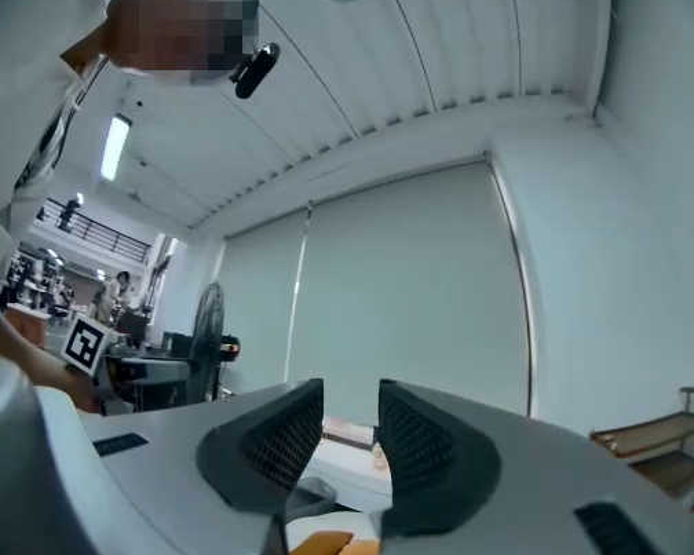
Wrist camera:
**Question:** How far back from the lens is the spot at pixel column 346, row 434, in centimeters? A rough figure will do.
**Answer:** Roughly 133 centimeters

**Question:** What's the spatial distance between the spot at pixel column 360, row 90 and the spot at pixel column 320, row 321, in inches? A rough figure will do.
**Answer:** Roughly 75 inches

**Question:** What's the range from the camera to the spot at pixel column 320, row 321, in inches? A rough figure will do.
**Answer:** Roughly 66 inches

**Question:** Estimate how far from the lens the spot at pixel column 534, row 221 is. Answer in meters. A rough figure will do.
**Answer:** Roughly 0.93 meters

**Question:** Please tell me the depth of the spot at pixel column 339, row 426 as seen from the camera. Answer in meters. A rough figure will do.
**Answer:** Roughly 1.37 meters

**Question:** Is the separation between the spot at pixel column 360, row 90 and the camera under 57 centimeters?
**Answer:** Nope

